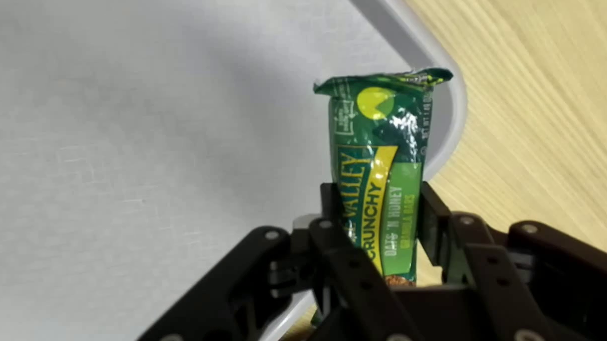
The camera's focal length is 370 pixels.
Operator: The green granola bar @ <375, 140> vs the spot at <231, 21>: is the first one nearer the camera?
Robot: yes
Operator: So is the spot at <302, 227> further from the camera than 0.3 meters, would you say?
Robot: no
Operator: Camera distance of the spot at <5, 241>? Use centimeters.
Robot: 24.0 centimeters
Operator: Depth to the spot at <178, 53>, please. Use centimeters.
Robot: 22.2 centimeters
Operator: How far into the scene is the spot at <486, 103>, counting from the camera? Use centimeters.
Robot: 28.4 centimeters
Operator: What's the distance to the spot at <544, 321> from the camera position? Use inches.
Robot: 3.0 inches
